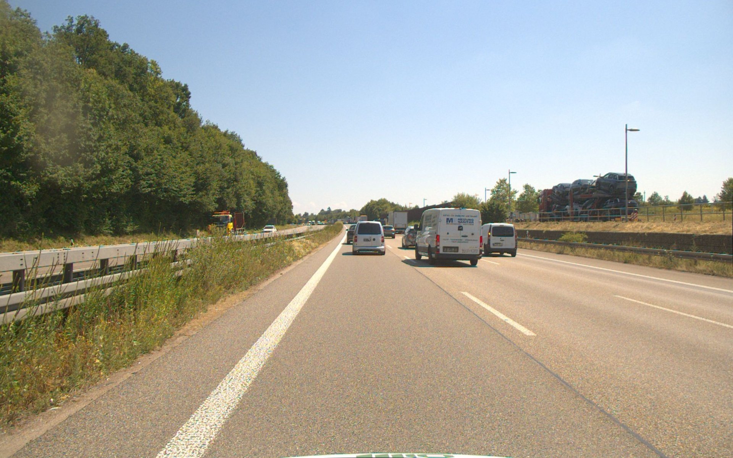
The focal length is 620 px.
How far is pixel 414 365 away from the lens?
6.93 m

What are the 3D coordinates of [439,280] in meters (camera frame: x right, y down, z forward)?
(1.97, 1.55, 18.21)

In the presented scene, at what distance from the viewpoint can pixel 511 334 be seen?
919cm

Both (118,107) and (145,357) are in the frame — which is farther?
(118,107)

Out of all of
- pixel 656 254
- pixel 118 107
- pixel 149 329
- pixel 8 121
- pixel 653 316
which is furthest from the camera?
pixel 118 107

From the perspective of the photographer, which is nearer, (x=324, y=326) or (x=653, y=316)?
(x=324, y=326)

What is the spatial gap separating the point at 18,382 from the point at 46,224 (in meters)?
54.5

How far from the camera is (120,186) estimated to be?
61.9 m

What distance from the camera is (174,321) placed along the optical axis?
8.72 m

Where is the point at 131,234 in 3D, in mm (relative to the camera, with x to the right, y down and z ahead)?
(-27703, 1060, 70905)

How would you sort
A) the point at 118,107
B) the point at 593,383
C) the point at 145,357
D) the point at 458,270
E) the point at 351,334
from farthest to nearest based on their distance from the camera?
1. the point at 118,107
2. the point at 458,270
3. the point at 351,334
4. the point at 145,357
5. the point at 593,383

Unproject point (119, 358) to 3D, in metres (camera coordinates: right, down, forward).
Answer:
(-2.86, 1.44, 6.96)

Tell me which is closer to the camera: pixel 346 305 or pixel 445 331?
pixel 445 331

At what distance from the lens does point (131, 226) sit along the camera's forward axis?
7073cm

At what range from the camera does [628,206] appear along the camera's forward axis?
138 feet

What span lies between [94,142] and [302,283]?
4620 cm

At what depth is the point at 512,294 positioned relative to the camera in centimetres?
1476

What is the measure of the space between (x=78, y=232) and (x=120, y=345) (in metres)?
58.3

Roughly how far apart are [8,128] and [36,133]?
5031 millimetres

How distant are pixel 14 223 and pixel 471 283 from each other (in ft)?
141

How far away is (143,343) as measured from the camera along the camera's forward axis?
7.70 meters

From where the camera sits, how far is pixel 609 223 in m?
44.4

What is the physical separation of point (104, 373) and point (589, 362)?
548cm
